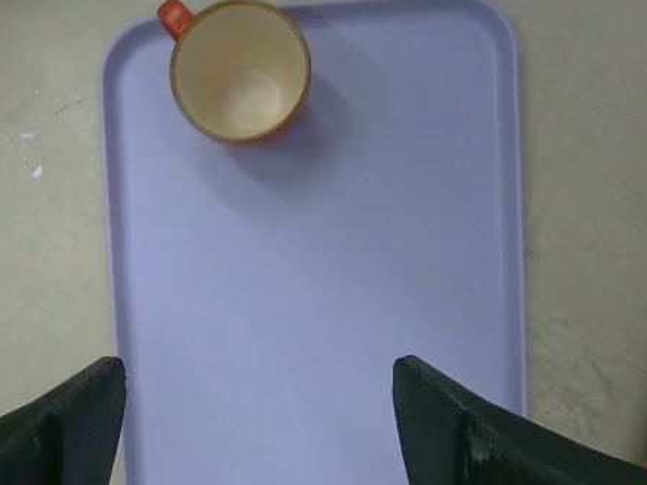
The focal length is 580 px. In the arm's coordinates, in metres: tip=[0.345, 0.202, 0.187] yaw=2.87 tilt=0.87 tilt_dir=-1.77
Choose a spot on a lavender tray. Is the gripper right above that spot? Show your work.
Lavender tray: at (297, 262)
Where the gripper would land: (287, 327)
Gap right in the image ≈ 0.006 m
Gap up in the image ≈ 0.036 m
Image right, in the arm's axes = (cos(yaw), sin(yaw)) = (cos(2.87), sin(2.87)) = (-0.963, 0.268)
Image up, in the arm's axes = (-sin(yaw), cos(yaw)) = (-0.268, -0.963)
Move = gap right · image right + gap up · image up = 0.006 · (-0.963, 0.268) + 0.036 · (-0.268, -0.963) = (-0.015, -0.033) m
New position = tip + move = (0.345, 0.202) + (-0.015, -0.033) = (0.330, 0.169) m
Length of the move = √((-0.015)² + (-0.033)²) = 0.036 m
Lined up (within 0.02 m)? 0.036 ≥ 0.02, so no
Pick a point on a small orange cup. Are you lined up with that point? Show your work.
Small orange cup: at (241, 57)
Where the gripper would land: (287, 327)
Gap right in the image ≈ -0.018 m
Gap up in the image ≈ 0.127 m
Image right, in the arm's axes = (cos(yaw), sin(yaw)) = (cos(2.87), sin(2.87)) = (-0.963, 0.268)
Image up, in the arm's axes = (-sin(yaw), cos(yaw)) = (-0.268, -0.963)
Move = gap right · image right + gap up · image up = -0.018 · (-0.963, 0.268) + 0.127 · (-0.268, -0.963) = (-0.017, -0.127) m
New position = tip + move = (0.345, 0.202) + (-0.017, -0.127) = (0.328, 0.075) m
Length of the move = √((-0.017)² + (-0.127)²) = 0.128 m
Lined up (within 0.02 m)? 0.128 ≥ 0.02, so no
